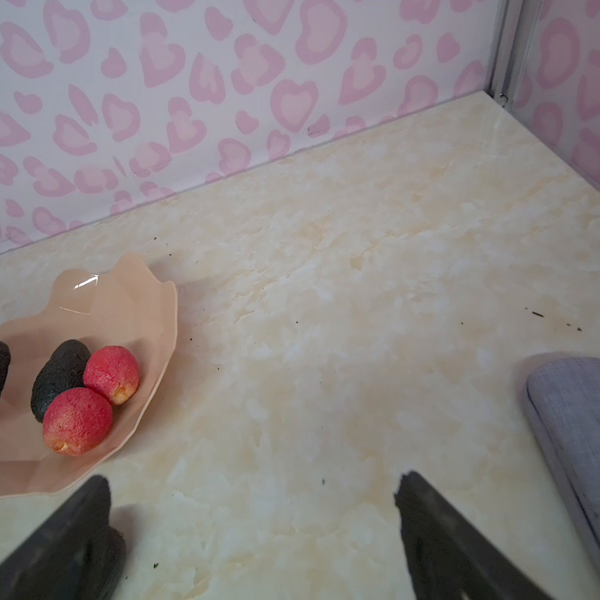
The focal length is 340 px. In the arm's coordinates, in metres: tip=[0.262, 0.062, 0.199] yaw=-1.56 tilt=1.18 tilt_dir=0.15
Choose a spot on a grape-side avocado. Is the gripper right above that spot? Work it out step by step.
Grape-side avocado: at (61, 373)
Where the gripper would land: (335, 554)
Offset right in the picture ≈ -0.246 m
Offset up in the picture ≈ 0.145 m
Picture right, in the arm's axes = (cos(yaw), sin(yaw)) = (cos(-1.56), sin(-1.56)) = (0.011, -1.000)
Picture up, in the arm's axes = (-sin(yaw), cos(yaw)) = (1.000, 0.011)
Move = offset right * picture right + offset up * picture up = -0.246 * (0.011, -1.000) + 0.145 * (1.000, 0.011) = (0.142, 0.248) m
Goal = tip + move = (0.262, 0.062) + (0.142, 0.248) = (0.404, 0.310) m
Distance to move = sqrt(0.142^2 + 0.248^2) = 0.286 m
Lined up (within 0.02 m)? 0.286 >= 0.02, so no
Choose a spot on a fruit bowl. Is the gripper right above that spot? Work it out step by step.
Fruit bowl: at (115, 309)
Where the gripper would land: (335, 554)
Offset right in the picture ≈ -0.227 m
Offset up in the picture ≈ 0.237 m
Picture right, in the arm's axes = (cos(yaw), sin(yaw)) = (cos(-1.56), sin(-1.56)) = (0.011, -1.000)
Picture up, in the arm's axes = (-sin(yaw), cos(yaw)) = (1.000, 0.011)
Move = offset right * picture right + offset up * picture up = -0.227 * (0.011, -1.000) + 0.237 * (1.000, 0.011) = (0.235, 0.230) m
Goal = tip + move = (0.262, 0.062) + (0.235, 0.230) = (0.497, 0.292) m
Distance to move = sqrt(0.235^2 + 0.230^2) = 0.329 m
Lined up (within 0.02 m)? 0.329 >= 0.02, so no
